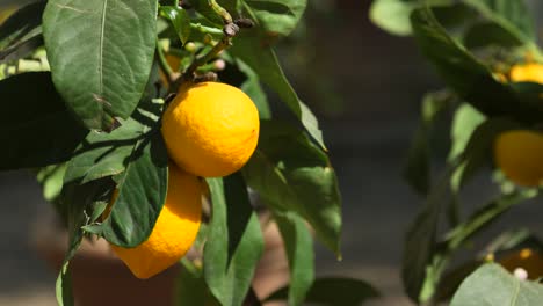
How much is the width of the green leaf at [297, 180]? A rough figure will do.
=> 5 cm
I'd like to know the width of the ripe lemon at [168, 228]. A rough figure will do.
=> 5 cm
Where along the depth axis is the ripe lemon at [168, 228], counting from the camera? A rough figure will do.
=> 86 cm
